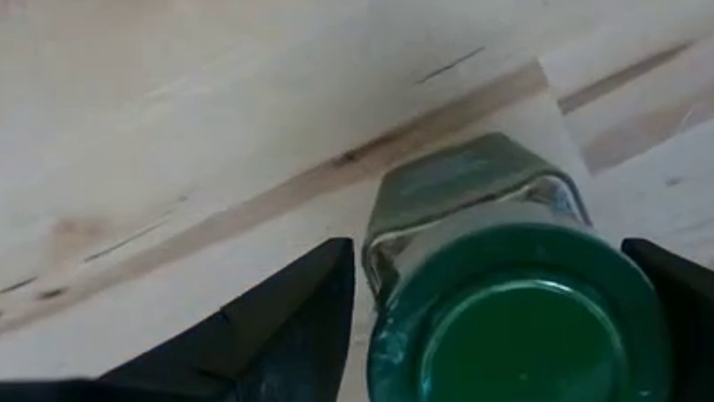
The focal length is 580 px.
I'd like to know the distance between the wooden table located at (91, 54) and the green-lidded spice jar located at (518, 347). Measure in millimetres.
Around 165 millimetres

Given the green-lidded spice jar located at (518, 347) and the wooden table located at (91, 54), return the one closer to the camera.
The green-lidded spice jar

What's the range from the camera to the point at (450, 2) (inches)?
Around 6.8 inches

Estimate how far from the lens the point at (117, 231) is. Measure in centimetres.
Around 19.9 centimetres

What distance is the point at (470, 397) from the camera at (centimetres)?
Around 8.3 centimetres

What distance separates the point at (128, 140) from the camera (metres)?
Around 0.193 metres

